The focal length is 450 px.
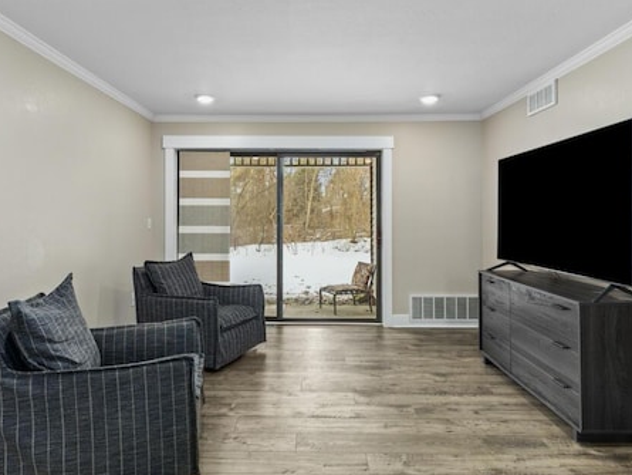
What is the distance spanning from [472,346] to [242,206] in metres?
2.86

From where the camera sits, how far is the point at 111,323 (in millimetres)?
3991

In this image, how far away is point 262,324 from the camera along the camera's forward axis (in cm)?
416

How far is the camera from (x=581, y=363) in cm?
252

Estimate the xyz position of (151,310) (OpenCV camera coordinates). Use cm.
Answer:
(-139, 61, 372)

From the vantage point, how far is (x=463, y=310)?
5.11 metres

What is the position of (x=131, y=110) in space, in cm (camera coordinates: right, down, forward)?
(-186, -128, 438)

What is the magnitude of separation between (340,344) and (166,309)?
1694 millimetres

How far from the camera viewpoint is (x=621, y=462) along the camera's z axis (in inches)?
94.8

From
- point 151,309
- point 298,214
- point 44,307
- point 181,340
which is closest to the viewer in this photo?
point 44,307

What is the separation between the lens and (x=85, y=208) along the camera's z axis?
350 cm

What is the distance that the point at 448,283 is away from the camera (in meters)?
5.12

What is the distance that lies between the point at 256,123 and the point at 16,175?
8.98 feet

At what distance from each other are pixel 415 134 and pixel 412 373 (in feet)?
8.74

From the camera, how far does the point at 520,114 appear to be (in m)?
4.19

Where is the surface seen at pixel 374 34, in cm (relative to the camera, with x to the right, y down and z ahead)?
(36, -127, 277)

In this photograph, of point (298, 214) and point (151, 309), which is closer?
point (151, 309)

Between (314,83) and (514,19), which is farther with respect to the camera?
(314,83)

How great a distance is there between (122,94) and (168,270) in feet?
5.64

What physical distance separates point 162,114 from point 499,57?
343 cm

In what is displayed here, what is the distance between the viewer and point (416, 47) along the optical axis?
301cm

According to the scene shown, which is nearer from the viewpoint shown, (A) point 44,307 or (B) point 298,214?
(A) point 44,307

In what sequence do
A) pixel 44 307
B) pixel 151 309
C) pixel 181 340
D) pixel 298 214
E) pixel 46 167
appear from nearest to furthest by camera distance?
pixel 44 307 → pixel 181 340 → pixel 46 167 → pixel 151 309 → pixel 298 214
